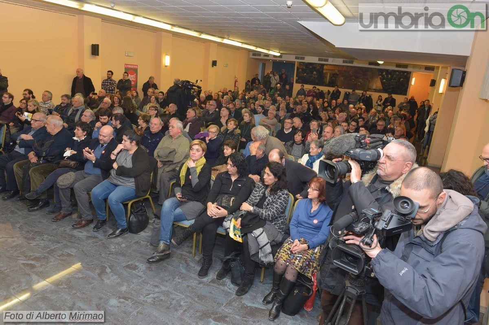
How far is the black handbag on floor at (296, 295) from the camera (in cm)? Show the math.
Edge pixels: (308, 278), (287, 315)
Physical size ≈ 38.6 cm
Size in the image = √((308 − 287)² + (315 − 278)²) = 43 px
Focal length ≈ 330 px
Depth = focal length × physical size / size in the image = 330 × 38.6 / 43 = 296.2 cm
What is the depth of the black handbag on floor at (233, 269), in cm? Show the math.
Edge pixels: (234, 251), (234, 285)
Physical size ≈ 34.9 cm
Size in the image = 285 − 251 = 34 px
Depth = focal length × physical size / size in the image = 330 × 34.9 / 34 = 338.7 cm
